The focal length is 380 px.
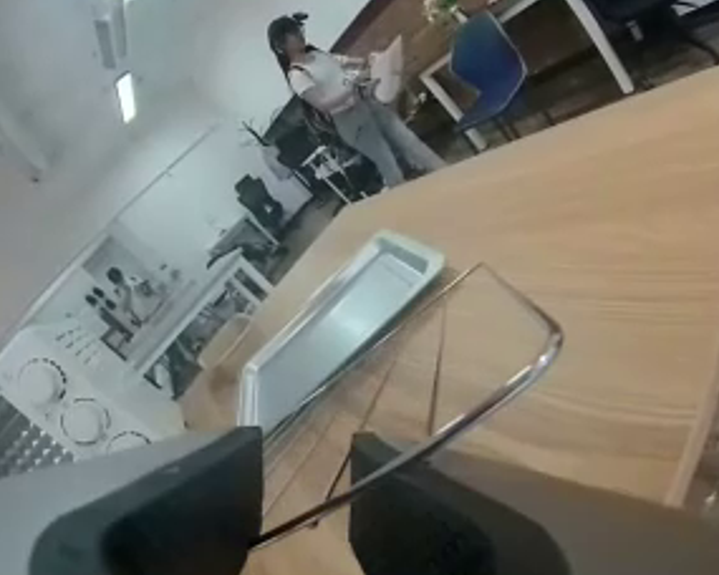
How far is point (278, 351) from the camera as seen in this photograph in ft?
1.79

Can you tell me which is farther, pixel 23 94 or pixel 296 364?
pixel 23 94

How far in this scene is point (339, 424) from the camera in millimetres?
325

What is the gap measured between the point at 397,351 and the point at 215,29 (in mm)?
5066

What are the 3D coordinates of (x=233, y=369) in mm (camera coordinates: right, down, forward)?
(-194, 131, 571)

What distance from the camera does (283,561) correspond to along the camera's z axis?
0.799 ft

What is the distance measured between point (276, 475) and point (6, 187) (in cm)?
612.5

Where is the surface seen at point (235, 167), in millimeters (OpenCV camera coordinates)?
(-1895, -1845, 5466)

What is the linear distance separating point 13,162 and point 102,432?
5381 millimetres

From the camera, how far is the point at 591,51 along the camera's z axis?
85.74 inches

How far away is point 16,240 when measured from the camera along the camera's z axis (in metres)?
4.16

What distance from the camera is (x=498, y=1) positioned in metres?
1.97

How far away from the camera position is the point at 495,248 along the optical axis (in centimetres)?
35.0

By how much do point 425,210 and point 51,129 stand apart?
544.7 cm

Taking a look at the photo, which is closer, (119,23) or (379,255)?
(379,255)

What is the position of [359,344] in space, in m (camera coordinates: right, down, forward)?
(0.000, 0.054, 0.366)

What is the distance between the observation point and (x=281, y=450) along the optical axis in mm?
356

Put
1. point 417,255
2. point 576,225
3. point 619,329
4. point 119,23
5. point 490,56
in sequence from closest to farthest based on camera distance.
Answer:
point 619,329, point 576,225, point 417,255, point 490,56, point 119,23

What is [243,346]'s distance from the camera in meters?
0.58

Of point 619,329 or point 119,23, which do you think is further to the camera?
point 119,23

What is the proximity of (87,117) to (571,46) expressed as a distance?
5.67m

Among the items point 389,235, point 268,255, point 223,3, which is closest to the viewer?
point 389,235

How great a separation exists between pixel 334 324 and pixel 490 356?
25.8 cm
